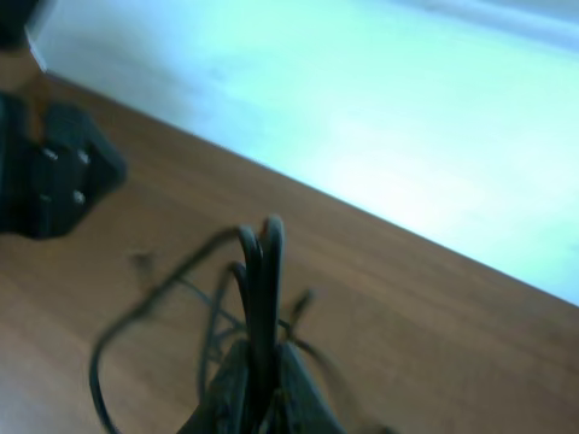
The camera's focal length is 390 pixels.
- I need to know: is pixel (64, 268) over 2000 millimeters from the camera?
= no
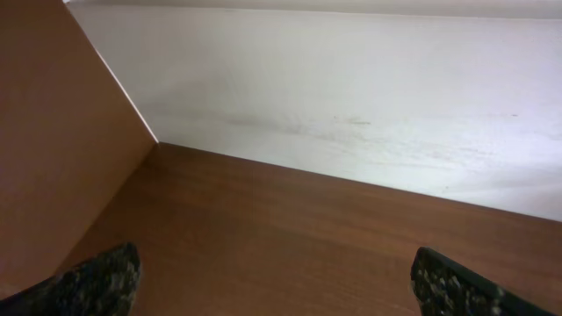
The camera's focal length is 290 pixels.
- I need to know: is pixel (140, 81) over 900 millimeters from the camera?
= no
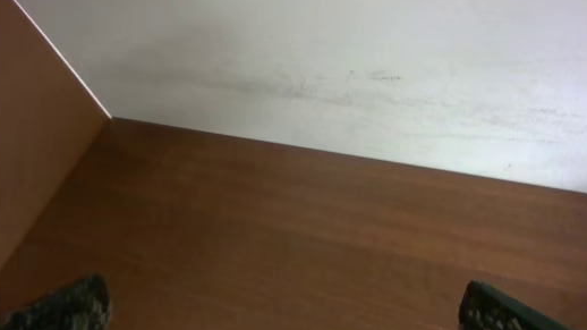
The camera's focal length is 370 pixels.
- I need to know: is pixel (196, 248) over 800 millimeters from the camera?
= no
